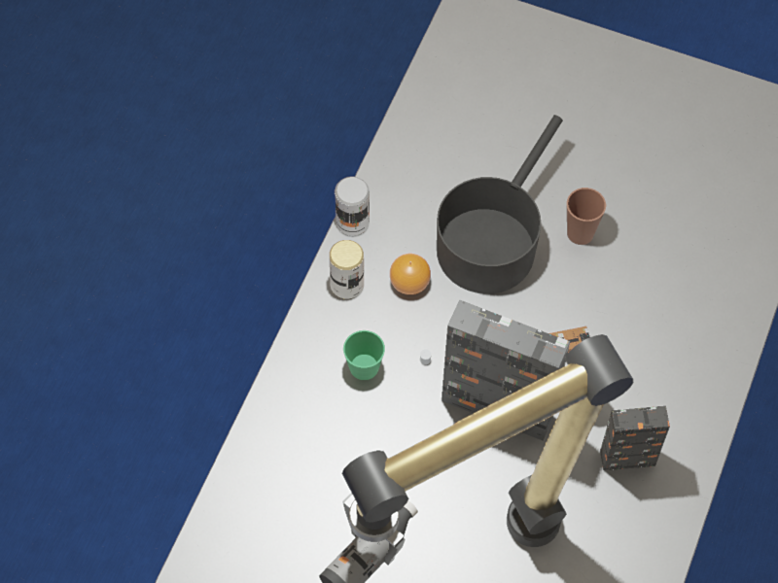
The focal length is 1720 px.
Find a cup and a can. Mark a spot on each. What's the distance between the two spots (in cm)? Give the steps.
Cup: at (364, 354), depth ≈ 327.7 cm
Can: at (346, 269), depth ≈ 323.5 cm
Offset across the image ≈ 16.4 cm
Depth offset = 327.7 − 323.5 = 4.2 cm
Straight-line distance = √(offset across the image² + depth offset²) = √(16.4² + 4.2²) = 16.9 cm
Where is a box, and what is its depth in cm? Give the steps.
Location: (634, 437)
Edges: (603, 440), (666, 435)
Size in pixels = √((666 − 603)² + (440 − 435)²) = 63 px
Real size ≈ 11.5 cm
Depth = focal length × real size ÷ size in pixels = 1720 × 11.5 ÷ 63 = 314.0 cm
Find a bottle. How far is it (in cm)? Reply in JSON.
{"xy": [364, 555], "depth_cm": 279.6}
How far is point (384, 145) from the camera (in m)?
3.512
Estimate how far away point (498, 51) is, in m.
3.627
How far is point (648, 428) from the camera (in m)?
3.020
